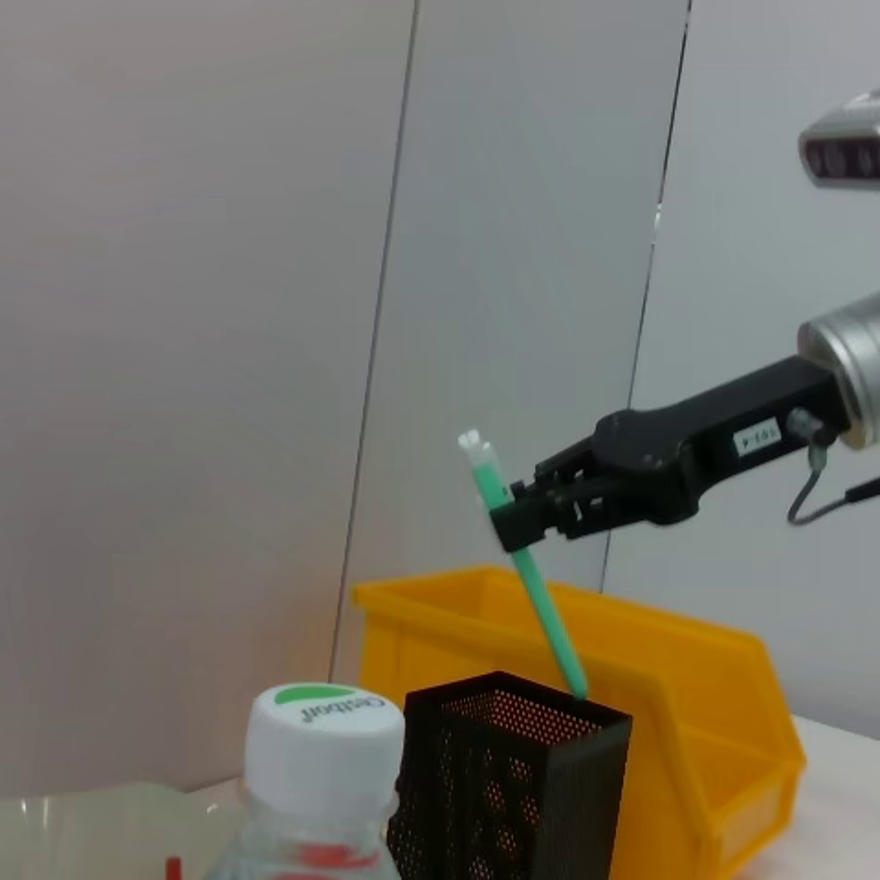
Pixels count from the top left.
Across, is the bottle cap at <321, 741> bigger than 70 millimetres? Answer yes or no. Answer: No
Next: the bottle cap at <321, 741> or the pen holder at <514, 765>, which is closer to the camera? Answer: The bottle cap
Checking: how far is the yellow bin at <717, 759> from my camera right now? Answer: ~620 millimetres
